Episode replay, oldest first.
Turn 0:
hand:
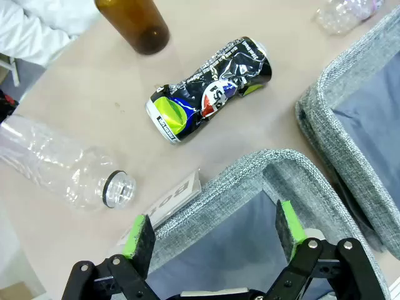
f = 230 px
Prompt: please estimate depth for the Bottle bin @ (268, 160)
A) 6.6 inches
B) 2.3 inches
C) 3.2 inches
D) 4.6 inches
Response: A

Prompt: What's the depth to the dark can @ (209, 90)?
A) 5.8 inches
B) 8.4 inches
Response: B

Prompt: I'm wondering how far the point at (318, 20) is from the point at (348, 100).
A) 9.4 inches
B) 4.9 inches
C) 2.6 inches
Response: B

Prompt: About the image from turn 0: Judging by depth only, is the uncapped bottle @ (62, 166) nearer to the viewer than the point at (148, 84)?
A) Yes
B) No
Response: A

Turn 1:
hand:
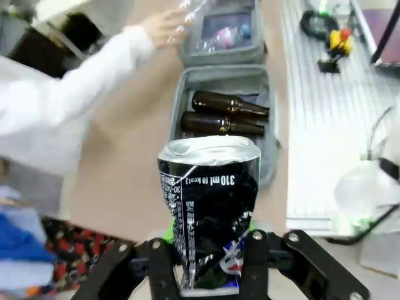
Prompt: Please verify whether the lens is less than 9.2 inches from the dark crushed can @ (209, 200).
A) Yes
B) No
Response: A

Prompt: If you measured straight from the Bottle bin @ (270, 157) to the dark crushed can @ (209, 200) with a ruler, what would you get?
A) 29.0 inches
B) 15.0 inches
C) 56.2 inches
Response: B

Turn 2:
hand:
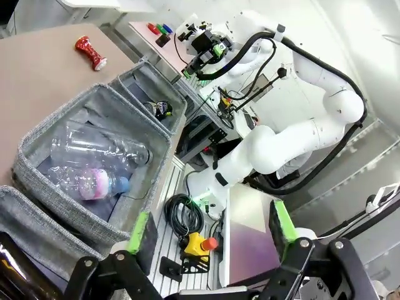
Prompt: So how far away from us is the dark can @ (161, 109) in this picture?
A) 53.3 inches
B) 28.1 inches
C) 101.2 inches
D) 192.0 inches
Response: B

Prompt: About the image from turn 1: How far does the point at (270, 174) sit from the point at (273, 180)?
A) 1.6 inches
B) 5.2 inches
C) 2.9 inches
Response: A

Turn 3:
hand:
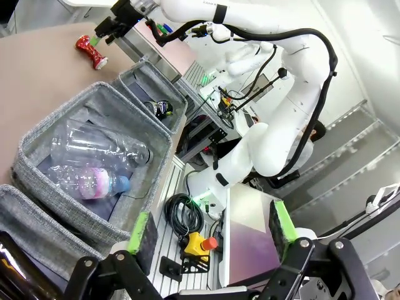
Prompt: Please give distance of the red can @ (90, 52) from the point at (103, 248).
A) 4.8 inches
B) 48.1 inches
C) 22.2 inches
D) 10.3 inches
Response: C

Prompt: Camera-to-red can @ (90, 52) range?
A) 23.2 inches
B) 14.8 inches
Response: A

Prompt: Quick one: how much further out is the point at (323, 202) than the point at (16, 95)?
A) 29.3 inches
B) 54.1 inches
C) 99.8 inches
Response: C

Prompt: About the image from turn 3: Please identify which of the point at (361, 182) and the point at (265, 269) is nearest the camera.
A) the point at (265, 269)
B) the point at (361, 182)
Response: A

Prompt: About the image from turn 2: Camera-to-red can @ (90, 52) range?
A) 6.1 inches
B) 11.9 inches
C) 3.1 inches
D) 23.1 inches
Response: D

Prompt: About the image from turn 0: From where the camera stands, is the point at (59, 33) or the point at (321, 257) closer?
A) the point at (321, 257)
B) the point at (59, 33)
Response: A

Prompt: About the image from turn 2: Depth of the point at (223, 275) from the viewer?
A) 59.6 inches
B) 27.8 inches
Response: B

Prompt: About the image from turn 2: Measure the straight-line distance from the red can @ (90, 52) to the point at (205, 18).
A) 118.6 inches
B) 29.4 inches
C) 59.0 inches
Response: A

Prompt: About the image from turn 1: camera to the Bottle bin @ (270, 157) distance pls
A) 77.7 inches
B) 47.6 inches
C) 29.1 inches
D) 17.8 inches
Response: D

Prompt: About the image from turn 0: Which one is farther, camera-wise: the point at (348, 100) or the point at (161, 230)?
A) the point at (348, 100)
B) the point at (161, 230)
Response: A

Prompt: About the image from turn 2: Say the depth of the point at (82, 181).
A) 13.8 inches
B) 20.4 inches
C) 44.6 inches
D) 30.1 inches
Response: A

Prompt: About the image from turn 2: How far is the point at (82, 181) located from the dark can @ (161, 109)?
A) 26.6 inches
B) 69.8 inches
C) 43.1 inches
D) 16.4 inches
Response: D

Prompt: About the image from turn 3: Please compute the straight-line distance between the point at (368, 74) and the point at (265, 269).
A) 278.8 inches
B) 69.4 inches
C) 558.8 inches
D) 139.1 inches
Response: D

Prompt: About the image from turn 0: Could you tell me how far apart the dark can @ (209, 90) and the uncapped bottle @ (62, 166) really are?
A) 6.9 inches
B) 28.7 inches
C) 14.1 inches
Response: A

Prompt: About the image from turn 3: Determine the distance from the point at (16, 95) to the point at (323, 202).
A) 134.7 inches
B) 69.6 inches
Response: A

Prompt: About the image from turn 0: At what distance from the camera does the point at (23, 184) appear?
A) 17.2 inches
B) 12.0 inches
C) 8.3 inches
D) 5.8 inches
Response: B

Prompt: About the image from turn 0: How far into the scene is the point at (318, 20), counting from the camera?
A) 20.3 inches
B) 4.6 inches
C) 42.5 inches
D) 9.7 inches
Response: D

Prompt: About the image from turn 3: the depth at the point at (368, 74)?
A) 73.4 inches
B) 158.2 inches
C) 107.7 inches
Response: C

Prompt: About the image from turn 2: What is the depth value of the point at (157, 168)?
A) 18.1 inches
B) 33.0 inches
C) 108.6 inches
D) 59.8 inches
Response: A

